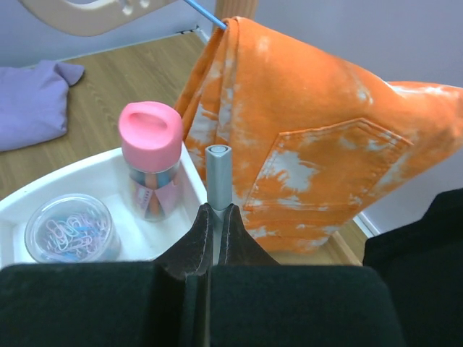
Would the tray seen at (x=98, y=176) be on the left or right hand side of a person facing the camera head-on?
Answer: right
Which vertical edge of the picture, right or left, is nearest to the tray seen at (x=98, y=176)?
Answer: left
